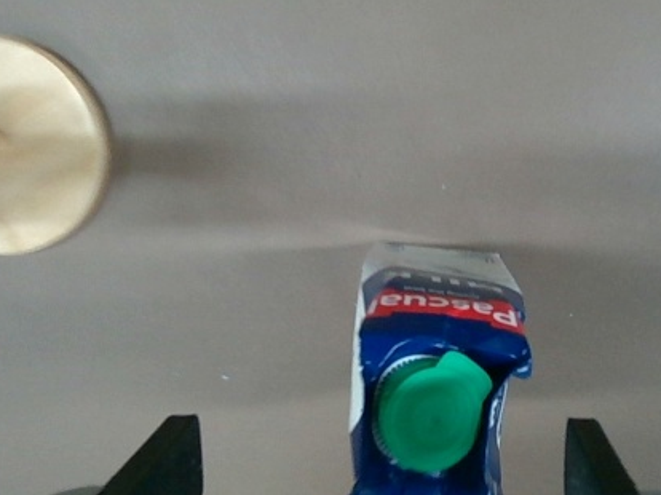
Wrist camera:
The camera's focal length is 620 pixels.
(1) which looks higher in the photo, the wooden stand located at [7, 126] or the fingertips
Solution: the wooden stand located at [7, 126]
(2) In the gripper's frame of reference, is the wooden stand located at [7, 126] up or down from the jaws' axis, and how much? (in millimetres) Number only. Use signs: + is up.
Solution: 99
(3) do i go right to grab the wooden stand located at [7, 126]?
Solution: no
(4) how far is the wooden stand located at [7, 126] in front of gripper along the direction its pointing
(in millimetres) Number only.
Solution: 193
